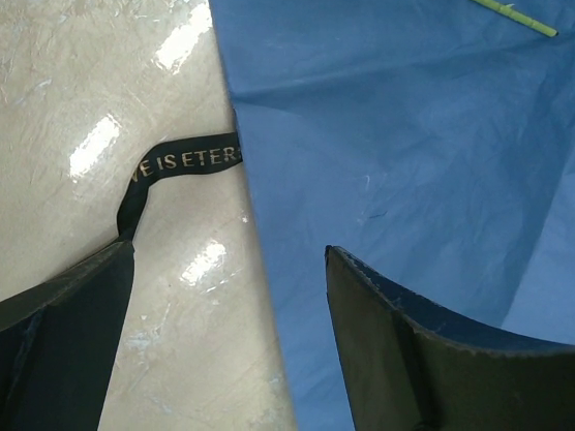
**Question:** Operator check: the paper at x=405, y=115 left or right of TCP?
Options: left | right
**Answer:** right

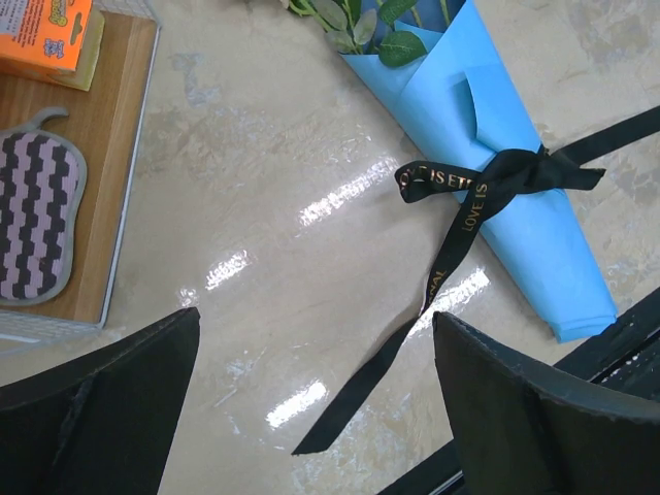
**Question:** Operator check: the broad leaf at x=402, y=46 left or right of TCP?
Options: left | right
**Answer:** right

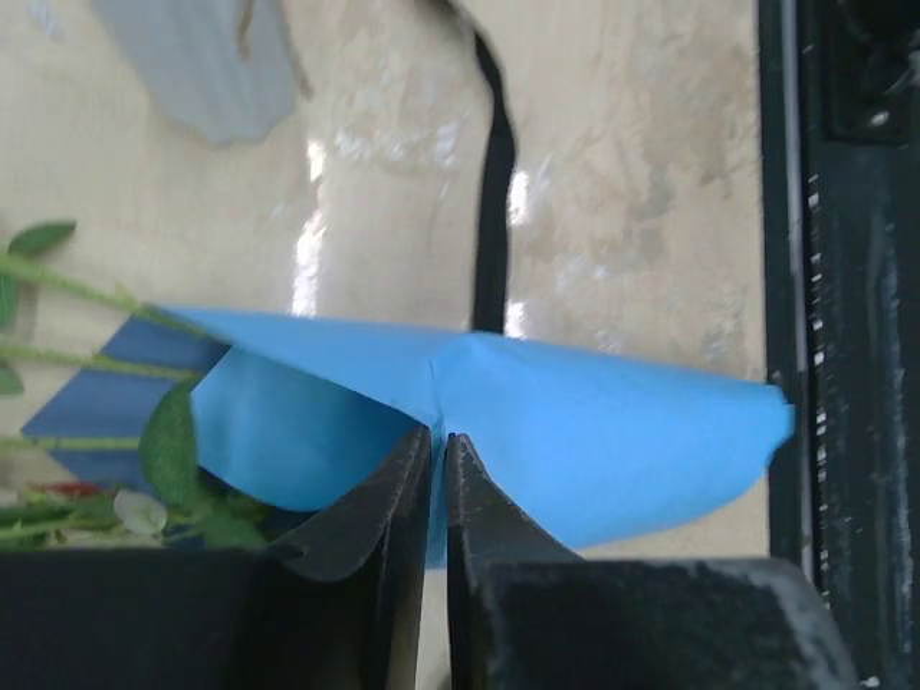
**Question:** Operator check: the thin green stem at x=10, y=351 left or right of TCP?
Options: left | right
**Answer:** left

